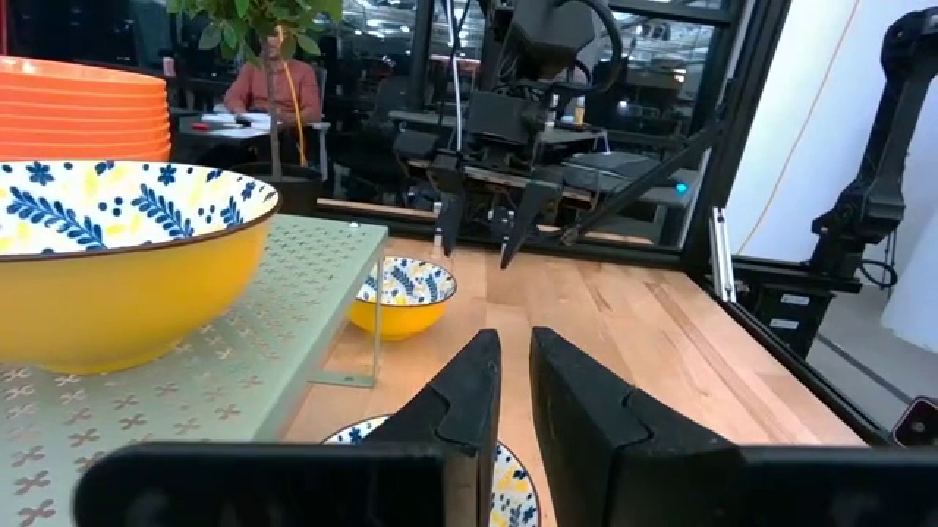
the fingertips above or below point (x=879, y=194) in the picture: Below
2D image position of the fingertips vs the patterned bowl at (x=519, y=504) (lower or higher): Higher
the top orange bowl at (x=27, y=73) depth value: 231 mm
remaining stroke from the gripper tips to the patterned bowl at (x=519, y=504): 91 mm
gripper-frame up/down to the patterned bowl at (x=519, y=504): Down: 143 mm
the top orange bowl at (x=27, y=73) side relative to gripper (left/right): Left
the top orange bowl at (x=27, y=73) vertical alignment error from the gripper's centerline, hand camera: Up: 66 mm
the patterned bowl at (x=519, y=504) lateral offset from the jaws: Right: 14 mm
